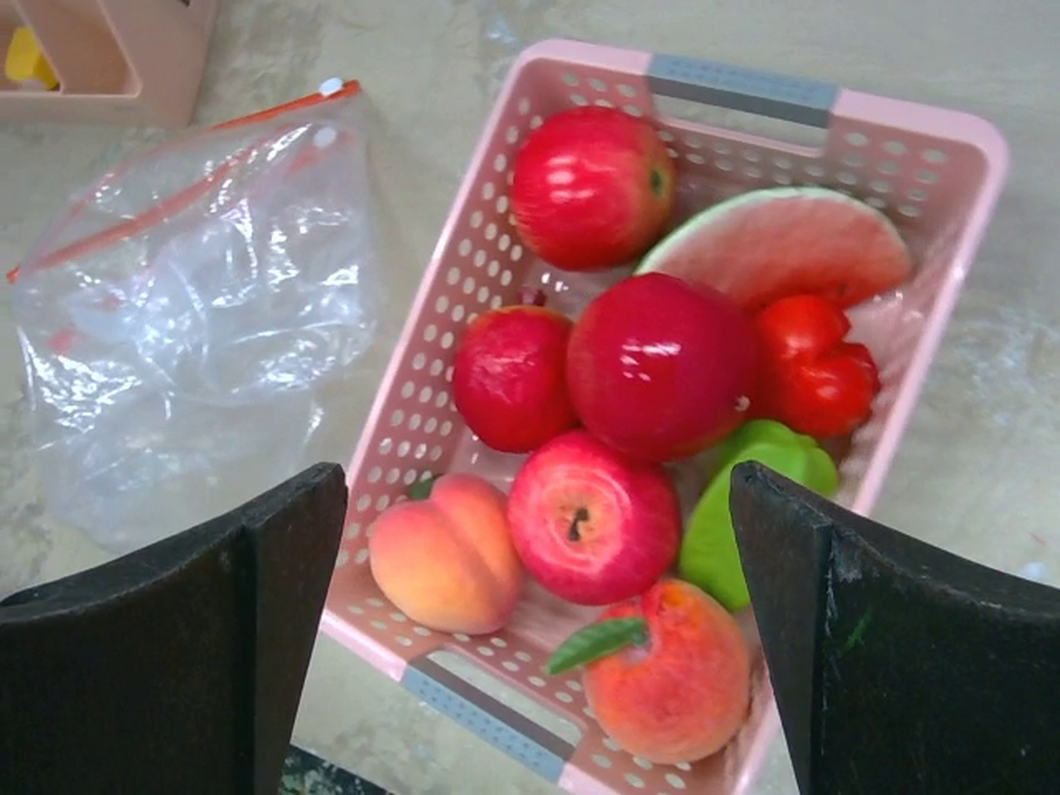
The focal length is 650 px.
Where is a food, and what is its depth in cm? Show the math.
Position in the image: (443, 562)
Endpoints: (427, 494), (462, 631)
Size in pixels = sqrt((462 - 427)^2 + (631 - 494)^2) = 141 px
Physical size ≈ 6.5 cm
Distance = focal length * physical size / size in pixels = 650 * 6.5 / 141 = 30.0 cm
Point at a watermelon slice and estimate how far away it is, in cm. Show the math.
Position in the image: (767, 244)
Endpoints: (649, 253), (902, 244)
Size in pixels = sqrt((902 - 649)^2 + (253 - 244)^2) = 253 px
Physical size ≈ 11.4 cm
Distance = focal length * physical size / size in pixels = 650 * 11.4 / 253 = 29.3 cm
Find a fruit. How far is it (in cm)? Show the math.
Position in the image: (593, 169)
Endpoints: (592, 106), (592, 269)
Size in pixels = 269 - 106 = 163 px
Physical size ≈ 7.3 cm
Distance = focal length * physical size / size in pixels = 650 * 7.3 / 163 = 29.1 cm
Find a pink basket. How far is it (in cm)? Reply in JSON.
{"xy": [925, 164], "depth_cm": 25.6}
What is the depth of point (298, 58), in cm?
45.7
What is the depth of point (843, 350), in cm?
26.7
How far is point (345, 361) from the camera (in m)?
0.415
